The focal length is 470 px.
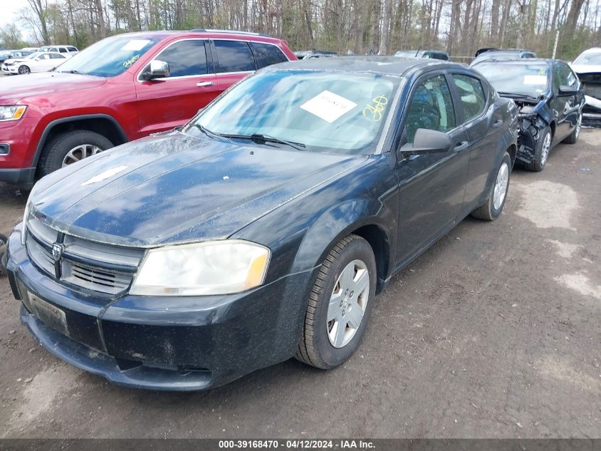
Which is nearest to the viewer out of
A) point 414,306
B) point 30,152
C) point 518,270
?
point 414,306

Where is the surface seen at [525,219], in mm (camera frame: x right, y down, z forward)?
(2524, -64, 5275)

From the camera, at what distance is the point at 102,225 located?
218 cm

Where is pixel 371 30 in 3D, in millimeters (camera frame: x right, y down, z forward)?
(5282, -14542, 35098)

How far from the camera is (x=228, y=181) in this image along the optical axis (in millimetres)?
2529

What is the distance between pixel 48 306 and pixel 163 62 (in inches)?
156

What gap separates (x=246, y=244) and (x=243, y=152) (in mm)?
1014

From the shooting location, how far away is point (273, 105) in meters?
3.42

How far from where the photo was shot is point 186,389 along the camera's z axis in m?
2.11

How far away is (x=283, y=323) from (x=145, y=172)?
1.19 meters

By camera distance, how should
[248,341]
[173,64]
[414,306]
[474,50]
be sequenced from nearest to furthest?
1. [248,341]
2. [414,306]
3. [173,64]
4. [474,50]

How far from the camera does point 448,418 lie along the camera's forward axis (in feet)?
7.78

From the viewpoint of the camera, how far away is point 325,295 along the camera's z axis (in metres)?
2.43

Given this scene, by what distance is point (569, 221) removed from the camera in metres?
5.22

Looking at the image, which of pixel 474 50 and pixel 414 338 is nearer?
pixel 414 338

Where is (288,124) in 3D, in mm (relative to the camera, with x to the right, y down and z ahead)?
(-80, -692, 3225)

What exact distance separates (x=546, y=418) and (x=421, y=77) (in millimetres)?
2331

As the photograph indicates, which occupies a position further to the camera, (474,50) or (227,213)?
(474,50)

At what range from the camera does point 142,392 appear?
250 cm

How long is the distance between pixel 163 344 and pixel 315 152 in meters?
1.47

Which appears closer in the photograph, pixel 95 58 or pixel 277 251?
pixel 277 251

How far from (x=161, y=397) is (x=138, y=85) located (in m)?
4.21

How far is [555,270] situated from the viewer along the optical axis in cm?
404
